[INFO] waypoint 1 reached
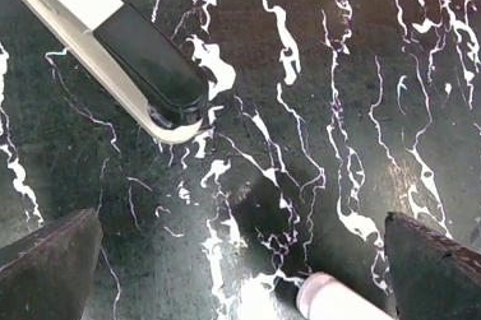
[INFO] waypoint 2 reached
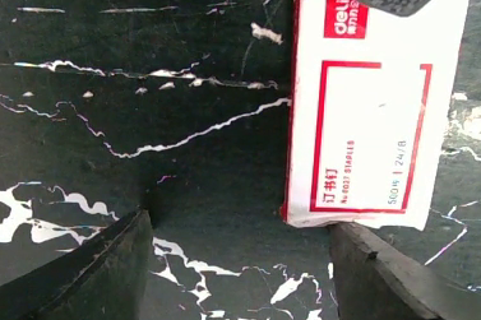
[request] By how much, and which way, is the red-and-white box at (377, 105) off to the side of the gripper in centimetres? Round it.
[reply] That's 3 cm to the right.
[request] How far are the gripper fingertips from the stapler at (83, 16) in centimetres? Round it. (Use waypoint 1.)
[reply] approx 15 cm
